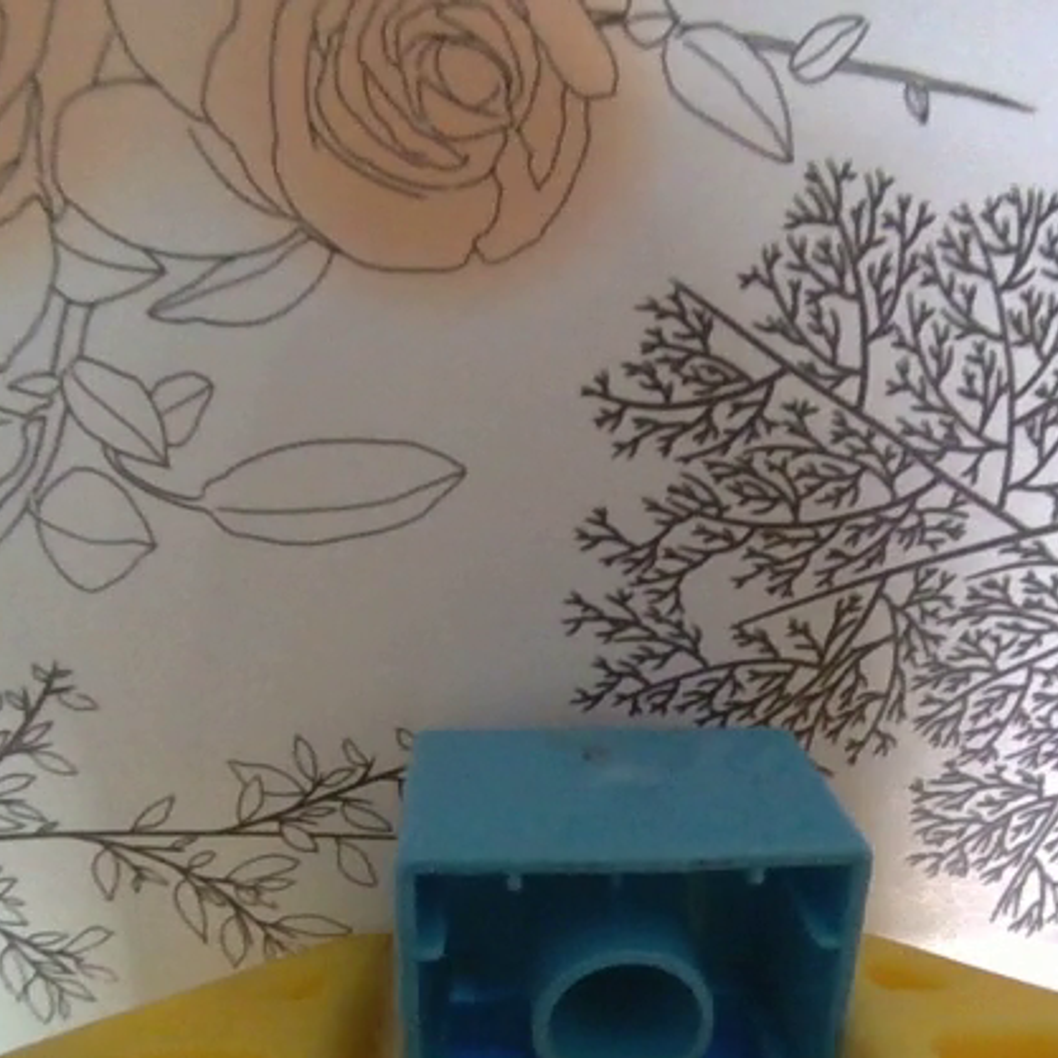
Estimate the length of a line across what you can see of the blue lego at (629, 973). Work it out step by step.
Actual span ≈ 3.3 cm
Edge pixels: (399, 973), (853, 973)
Span in the image = 853 - 399 = 454 px
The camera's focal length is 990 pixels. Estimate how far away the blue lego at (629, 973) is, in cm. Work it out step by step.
Depth = focal length · actual span / span in the image = 990 · 3.3 / 454 = 7.2 cm
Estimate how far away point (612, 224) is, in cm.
7.4
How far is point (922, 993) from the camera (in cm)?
7.5
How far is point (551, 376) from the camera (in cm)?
7.7
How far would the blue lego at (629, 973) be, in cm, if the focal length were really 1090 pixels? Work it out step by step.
Depth = focal length · actual span / span in the image = 1090 · 3.3 / 454 = 7.9 cm
